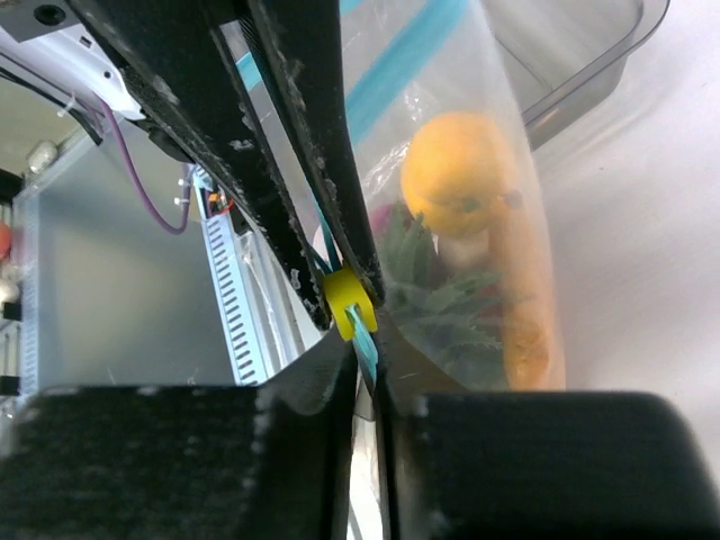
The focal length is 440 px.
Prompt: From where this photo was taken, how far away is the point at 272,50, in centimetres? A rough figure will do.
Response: ~8 cm.

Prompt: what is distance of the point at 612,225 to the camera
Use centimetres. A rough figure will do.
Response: ~33 cm.

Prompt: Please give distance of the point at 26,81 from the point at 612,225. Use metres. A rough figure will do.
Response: ~0.79 m.

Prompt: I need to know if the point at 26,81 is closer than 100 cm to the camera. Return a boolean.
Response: True

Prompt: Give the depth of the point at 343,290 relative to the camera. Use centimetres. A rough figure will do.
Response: ~12 cm.

